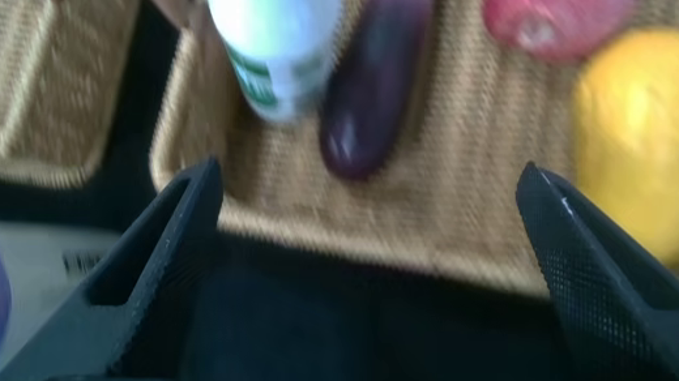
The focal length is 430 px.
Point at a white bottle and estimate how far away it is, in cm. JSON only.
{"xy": [276, 0], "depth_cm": 13.8}
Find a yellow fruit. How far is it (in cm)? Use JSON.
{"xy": [649, 142], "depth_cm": 18.7}
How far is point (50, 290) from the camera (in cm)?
17.4
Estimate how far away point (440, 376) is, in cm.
23.3
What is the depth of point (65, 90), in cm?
22.9
